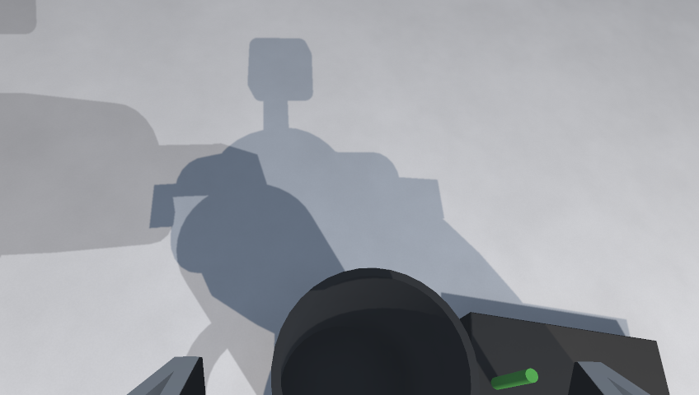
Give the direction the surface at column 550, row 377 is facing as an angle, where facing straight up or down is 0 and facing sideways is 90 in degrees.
0
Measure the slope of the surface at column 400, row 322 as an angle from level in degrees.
90
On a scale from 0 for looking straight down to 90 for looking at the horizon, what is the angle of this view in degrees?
30
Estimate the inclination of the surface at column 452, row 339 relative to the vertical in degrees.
0
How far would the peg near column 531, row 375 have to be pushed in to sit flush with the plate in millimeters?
34
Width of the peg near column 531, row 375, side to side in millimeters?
6
